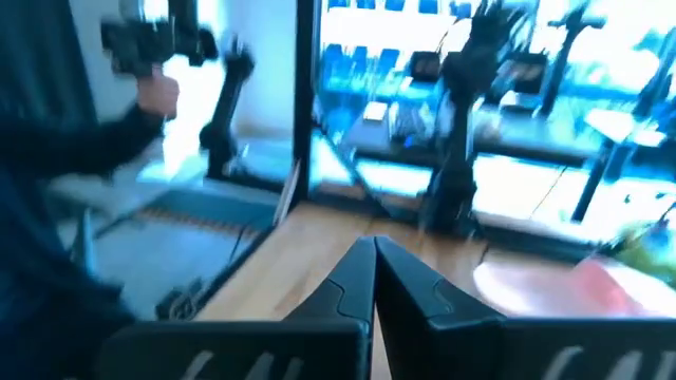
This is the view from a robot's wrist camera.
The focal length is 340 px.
**please estimate depth for point (334, 259)
Tell me briefly.**
692 mm.

**Distance of point (344, 266) from the lens? Tell me briefly.**
Looks like 81 mm.

**is point (311, 238) more distant from the lens than point (607, 298)**
yes

**Estimate depth: point (266, 287). Tell me briefly.**
Depth: 599 mm.

**Which is the far one, point (468, 202) or point (533, 60)? Answer in a sentence.**
That would be point (468, 202).

